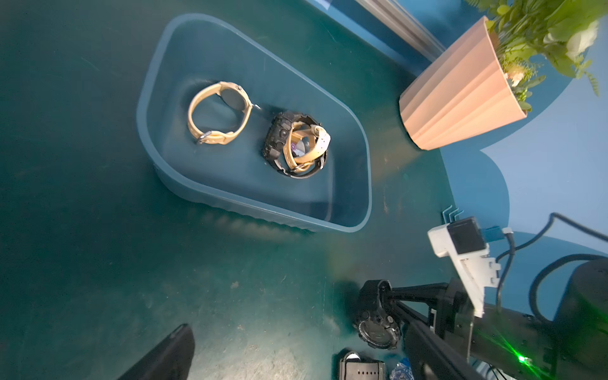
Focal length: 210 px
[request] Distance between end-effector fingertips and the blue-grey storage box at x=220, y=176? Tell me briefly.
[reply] 17.5 cm away.
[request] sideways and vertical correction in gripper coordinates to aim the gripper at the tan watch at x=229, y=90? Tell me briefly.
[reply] Go 7.9 cm to the left and 8.5 cm up.
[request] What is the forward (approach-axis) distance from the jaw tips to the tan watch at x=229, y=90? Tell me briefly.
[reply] 19.7 cm ahead.
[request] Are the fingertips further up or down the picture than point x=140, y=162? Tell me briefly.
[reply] The fingertips are further down in the picture.
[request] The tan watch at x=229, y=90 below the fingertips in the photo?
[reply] No.
